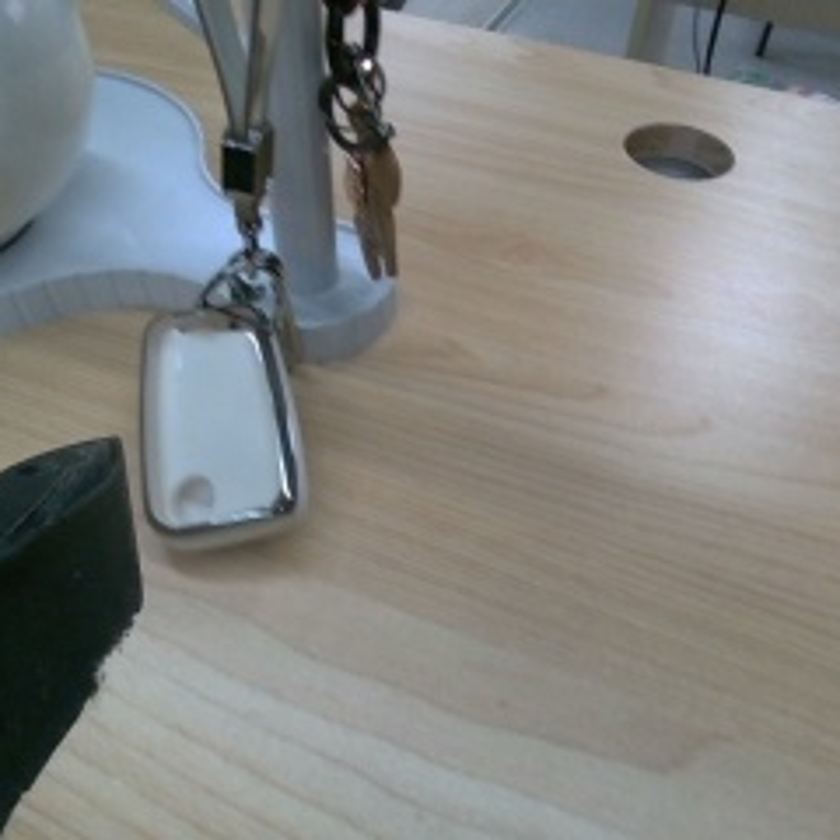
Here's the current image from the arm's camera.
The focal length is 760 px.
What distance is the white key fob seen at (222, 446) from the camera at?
I'd estimate 19.5 cm.
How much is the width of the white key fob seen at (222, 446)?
Maybe 3.9 cm.
